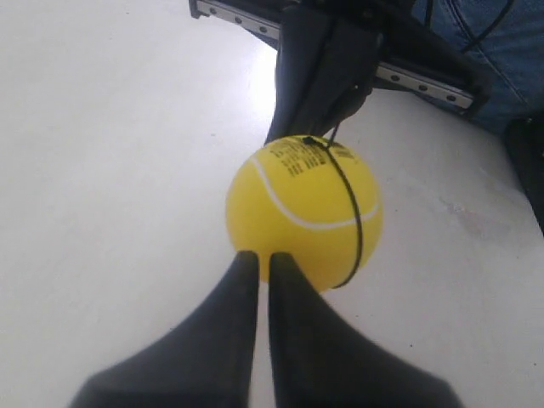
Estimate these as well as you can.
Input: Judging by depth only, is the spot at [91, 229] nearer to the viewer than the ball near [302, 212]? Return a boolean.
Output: false
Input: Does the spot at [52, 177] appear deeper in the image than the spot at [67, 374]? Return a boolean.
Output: true
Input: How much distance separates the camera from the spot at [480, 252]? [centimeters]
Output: 37.1 centimetres
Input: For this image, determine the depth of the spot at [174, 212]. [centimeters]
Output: 32.6 centimetres
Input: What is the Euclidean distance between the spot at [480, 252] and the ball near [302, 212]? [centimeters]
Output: 30.0 centimetres
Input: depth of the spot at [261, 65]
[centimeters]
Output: 53.1 centimetres
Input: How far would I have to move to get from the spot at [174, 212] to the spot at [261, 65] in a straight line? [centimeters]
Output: 27.6 centimetres
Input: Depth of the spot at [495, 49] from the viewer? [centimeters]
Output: 47.2 centimetres
